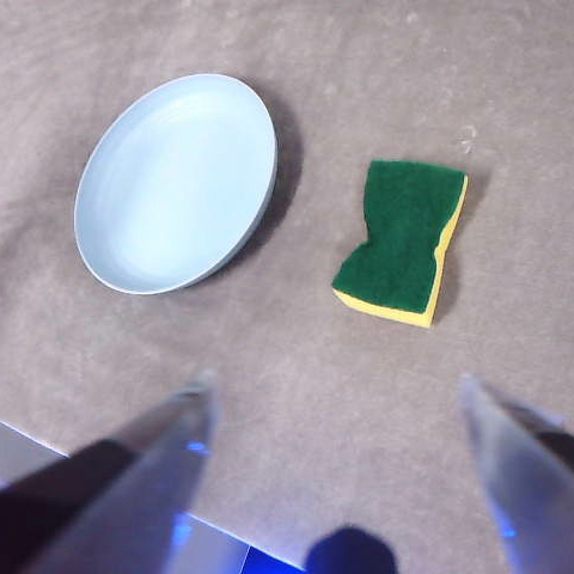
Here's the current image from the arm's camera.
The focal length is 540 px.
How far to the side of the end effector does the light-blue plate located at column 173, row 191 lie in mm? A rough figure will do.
145 millimetres left
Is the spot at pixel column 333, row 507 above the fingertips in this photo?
No
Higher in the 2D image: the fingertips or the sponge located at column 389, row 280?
The sponge located at column 389, row 280
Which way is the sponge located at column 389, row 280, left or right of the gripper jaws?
Right
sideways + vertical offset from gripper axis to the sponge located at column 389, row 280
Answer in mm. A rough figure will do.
30 millimetres right, 47 millimetres down
